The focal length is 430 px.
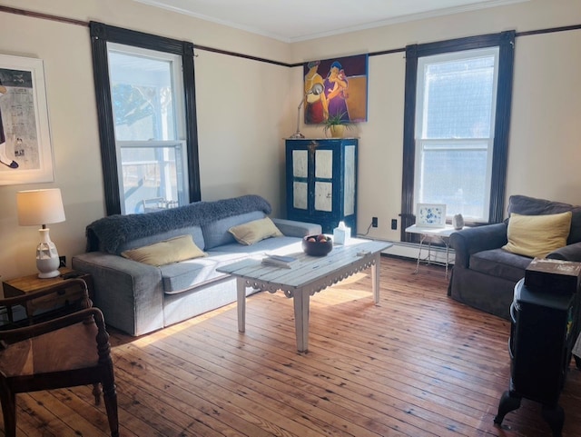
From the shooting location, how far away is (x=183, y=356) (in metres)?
2.86

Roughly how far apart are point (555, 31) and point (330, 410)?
3.77 metres

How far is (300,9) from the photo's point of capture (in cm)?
429

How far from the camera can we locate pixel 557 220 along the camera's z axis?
351 centimetres

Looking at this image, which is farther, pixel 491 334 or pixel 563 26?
pixel 563 26

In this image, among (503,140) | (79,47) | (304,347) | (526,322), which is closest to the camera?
(526,322)

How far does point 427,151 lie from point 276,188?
6.33 ft

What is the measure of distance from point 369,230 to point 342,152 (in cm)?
103

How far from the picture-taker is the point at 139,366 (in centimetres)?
274

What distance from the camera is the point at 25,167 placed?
325 centimetres

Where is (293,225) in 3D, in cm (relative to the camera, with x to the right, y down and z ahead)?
(3, 8, 464)

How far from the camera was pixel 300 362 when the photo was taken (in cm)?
276

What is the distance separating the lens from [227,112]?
4.83 m

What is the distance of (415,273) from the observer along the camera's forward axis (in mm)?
4574

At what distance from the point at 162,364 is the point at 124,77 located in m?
2.56

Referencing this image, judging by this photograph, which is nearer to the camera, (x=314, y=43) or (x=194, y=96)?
(x=194, y=96)

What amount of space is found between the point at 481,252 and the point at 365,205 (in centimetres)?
177

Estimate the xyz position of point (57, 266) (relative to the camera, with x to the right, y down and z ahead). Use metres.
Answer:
(-1.73, 0.36, 3.21)

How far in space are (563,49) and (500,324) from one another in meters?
2.50

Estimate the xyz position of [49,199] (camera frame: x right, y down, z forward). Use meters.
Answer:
(-1.70, -0.13, 3.06)

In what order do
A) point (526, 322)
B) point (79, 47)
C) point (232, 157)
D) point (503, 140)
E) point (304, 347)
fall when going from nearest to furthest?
point (526, 322) → point (304, 347) → point (79, 47) → point (503, 140) → point (232, 157)

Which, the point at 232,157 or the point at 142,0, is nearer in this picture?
the point at 142,0

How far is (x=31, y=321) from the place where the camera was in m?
2.77
